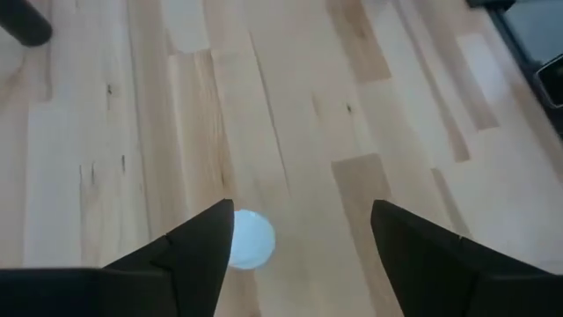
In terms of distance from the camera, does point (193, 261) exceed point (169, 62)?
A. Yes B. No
B. No

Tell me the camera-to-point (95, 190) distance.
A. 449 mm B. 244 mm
B. 244 mm

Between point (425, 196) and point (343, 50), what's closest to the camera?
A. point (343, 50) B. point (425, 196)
B. point (425, 196)

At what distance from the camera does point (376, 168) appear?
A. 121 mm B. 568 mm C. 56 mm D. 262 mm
D. 262 mm

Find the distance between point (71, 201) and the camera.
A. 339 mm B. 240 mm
B. 240 mm

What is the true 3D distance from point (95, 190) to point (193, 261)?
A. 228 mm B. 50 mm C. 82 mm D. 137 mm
A. 228 mm

